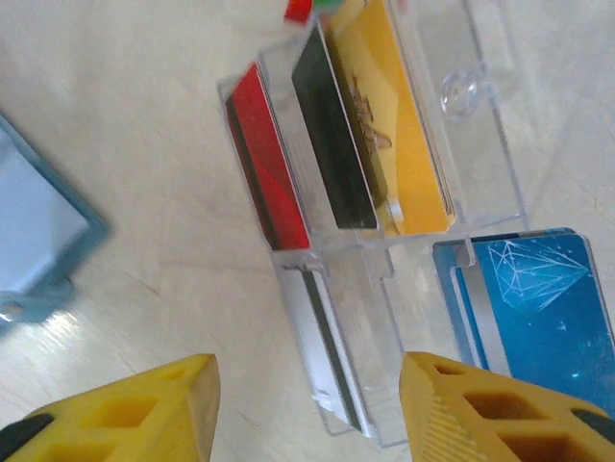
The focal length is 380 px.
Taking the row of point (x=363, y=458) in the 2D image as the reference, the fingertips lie above it.
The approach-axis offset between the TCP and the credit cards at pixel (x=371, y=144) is 8.3 centimetres.
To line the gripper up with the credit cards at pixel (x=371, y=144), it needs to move 2.5 centimetres to the right.
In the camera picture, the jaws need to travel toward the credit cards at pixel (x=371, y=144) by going up.
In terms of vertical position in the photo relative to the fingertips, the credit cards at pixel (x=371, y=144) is further up.
